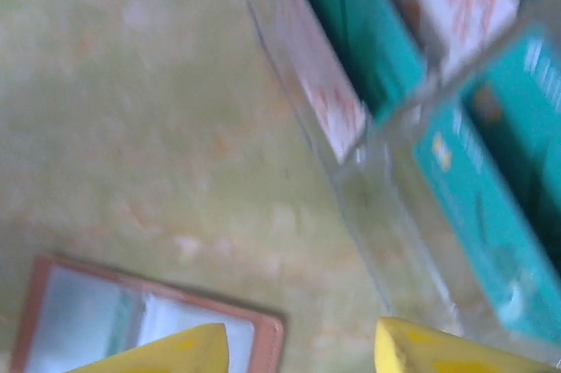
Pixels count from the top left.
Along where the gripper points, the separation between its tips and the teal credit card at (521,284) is 0.038 m.
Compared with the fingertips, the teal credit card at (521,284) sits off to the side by 0.077 m right.
